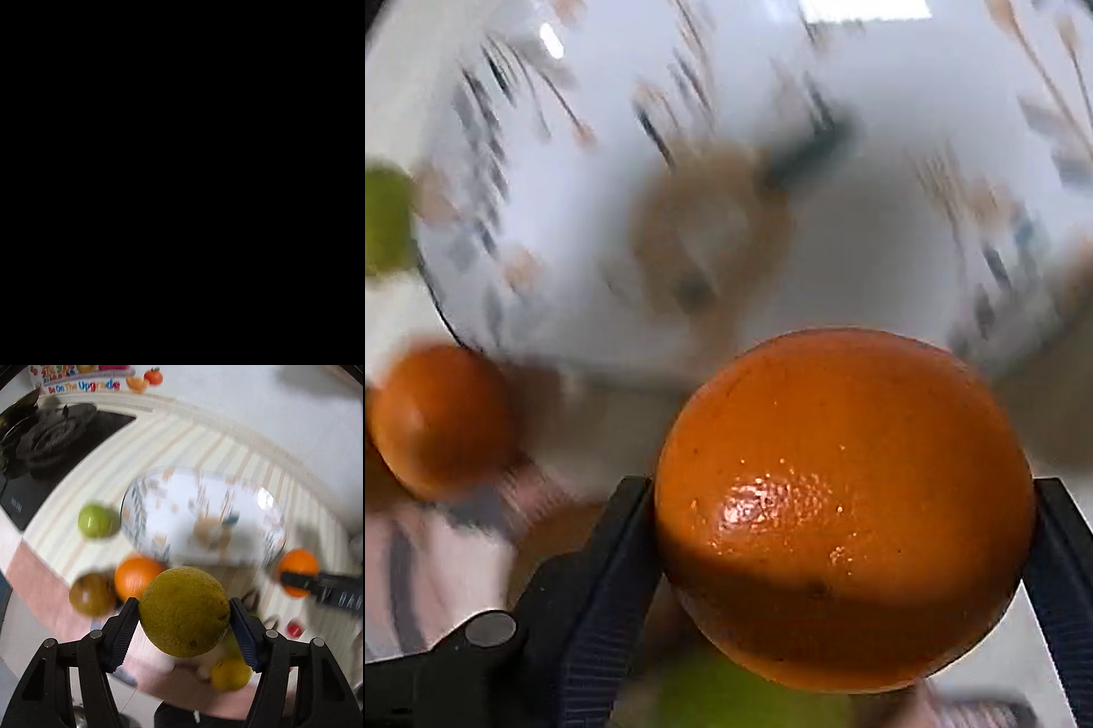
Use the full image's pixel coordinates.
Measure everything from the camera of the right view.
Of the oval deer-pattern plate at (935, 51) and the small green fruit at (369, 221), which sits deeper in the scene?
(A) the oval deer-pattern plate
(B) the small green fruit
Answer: (B) the small green fruit
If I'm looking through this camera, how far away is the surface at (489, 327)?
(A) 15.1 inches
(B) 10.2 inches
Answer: (B) 10.2 inches
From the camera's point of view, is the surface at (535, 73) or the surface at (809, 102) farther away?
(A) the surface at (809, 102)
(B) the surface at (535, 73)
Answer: (B) the surface at (535, 73)
